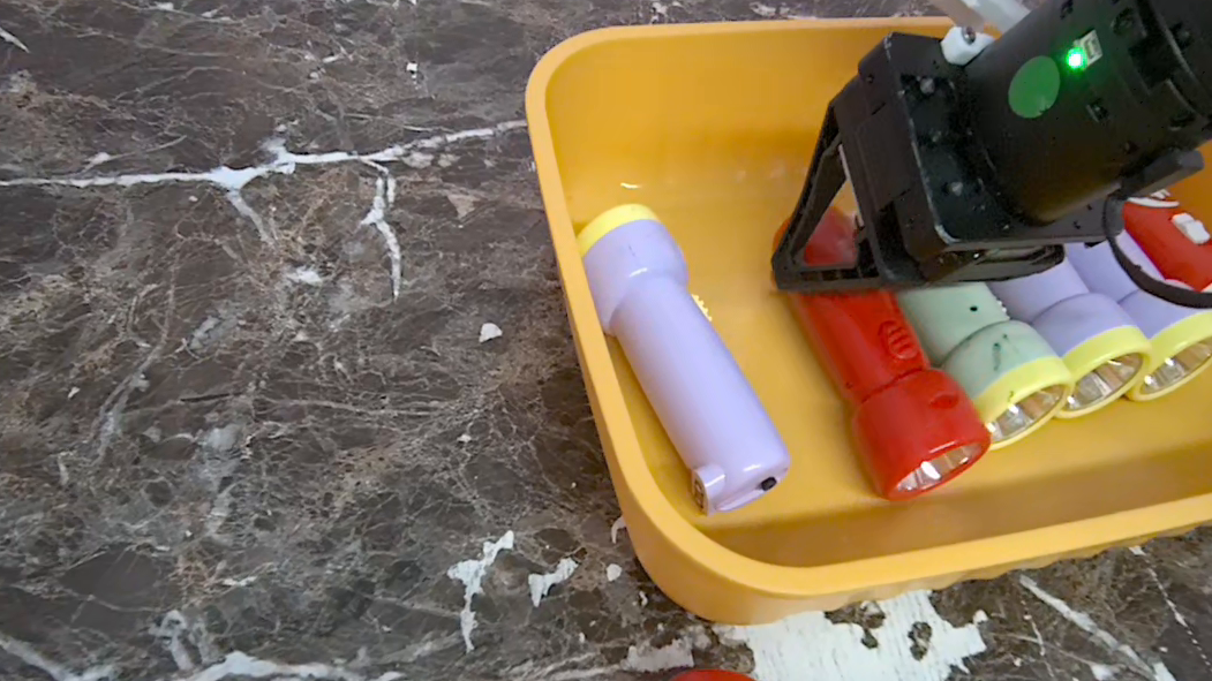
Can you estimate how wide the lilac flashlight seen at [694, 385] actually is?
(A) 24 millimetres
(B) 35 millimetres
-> B
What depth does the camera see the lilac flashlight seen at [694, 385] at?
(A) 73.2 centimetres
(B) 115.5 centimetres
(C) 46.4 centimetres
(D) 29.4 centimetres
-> D
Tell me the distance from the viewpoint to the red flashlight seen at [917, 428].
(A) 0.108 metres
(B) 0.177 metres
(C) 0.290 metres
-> C
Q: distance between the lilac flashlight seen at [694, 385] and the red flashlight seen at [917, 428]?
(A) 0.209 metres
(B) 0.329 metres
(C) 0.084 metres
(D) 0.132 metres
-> C
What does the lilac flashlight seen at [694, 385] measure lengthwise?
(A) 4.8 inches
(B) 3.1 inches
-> A
